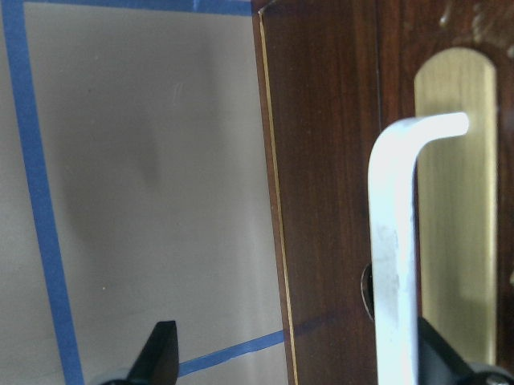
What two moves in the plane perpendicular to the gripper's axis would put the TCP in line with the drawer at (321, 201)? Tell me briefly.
It's 0.9 inches right and 1.8 inches up.

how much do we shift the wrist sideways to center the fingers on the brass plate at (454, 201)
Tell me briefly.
2.2 inches right.

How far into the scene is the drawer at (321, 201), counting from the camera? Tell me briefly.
Its depth is about 8.4 inches.

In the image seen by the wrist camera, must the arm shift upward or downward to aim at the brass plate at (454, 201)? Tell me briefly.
In the picture, up.

